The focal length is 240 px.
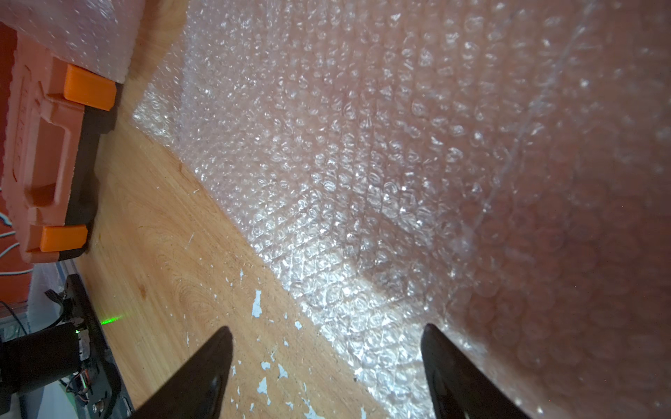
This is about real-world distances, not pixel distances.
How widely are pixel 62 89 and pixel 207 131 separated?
0.649ft

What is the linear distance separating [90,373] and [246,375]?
11.81 inches

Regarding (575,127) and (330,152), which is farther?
(330,152)

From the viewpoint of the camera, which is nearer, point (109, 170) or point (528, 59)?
point (528, 59)

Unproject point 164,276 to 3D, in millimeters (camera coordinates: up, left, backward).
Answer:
(-68, 171, -243)

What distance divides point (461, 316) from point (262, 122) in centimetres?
16.1

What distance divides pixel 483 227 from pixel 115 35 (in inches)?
15.16

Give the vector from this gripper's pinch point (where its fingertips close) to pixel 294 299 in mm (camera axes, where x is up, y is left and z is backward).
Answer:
(-7, 24, -62)

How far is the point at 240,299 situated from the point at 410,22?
7.88 inches

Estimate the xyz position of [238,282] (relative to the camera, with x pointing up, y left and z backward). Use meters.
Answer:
(-0.056, 0.072, -0.186)

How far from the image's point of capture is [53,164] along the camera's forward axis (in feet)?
0.96

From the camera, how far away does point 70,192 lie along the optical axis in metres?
0.30

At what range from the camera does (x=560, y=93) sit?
89 mm

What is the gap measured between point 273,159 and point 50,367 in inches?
15.23

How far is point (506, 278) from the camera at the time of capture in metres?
0.10

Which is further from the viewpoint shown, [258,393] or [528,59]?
[258,393]

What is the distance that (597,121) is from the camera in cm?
8.5

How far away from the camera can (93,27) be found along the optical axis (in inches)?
9.61

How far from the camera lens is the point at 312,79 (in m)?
0.15

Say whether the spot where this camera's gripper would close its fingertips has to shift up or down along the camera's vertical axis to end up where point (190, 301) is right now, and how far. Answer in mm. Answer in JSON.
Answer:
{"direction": "down", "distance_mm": 32}

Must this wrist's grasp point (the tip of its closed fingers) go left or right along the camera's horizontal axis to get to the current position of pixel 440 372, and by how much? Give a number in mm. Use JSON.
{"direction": "right", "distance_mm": 37}

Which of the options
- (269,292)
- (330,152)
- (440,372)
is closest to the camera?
(440,372)

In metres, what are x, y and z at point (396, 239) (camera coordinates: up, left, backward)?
(-0.016, -0.035, -0.122)

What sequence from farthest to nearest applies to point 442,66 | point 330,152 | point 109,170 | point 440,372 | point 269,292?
point 109,170 > point 269,292 > point 330,152 > point 442,66 > point 440,372

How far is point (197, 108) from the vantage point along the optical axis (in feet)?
0.69

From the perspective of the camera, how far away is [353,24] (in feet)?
0.43

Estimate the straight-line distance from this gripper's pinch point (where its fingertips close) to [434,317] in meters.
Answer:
0.05
